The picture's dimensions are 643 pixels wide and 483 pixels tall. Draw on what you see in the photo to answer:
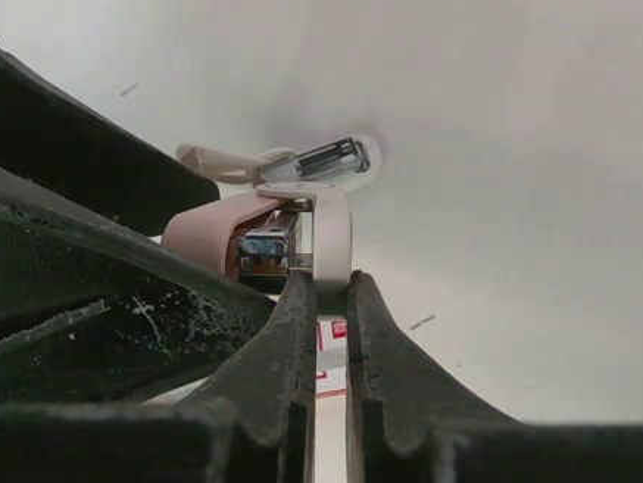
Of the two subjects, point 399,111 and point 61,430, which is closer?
point 61,430

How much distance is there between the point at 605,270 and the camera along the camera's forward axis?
28.1 centimetres

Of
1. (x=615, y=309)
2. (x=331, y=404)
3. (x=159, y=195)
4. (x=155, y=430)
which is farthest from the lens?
(x=615, y=309)

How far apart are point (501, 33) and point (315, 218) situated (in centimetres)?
24.3

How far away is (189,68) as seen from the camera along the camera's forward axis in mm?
384

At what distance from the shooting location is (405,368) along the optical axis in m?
0.09

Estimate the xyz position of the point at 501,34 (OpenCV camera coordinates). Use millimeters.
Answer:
(97, -112, 333)

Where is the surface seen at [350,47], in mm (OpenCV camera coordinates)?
(17, -111, 357)

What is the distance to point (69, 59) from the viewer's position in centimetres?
41.3

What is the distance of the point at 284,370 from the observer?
0.09 metres

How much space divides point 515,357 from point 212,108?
0.713 ft

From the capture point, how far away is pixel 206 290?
0.418 feet

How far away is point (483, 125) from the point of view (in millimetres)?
319

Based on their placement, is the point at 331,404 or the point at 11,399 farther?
the point at 11,399

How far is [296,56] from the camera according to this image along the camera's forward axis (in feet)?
1.20

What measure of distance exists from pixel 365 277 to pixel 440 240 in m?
0.17

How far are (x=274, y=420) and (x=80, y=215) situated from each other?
2.43 inches

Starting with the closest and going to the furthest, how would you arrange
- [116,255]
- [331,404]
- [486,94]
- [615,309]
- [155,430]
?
1. [155,430]
2. [331,404]
3. [116,255]
4. [615,309]
5. [486,94]

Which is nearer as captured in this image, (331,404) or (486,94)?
(331,404)

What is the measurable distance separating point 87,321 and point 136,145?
0.272ft

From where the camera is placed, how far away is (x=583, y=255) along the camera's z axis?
285mm

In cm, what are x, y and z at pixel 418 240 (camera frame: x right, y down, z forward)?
(4.8, -0.1, 30.9)
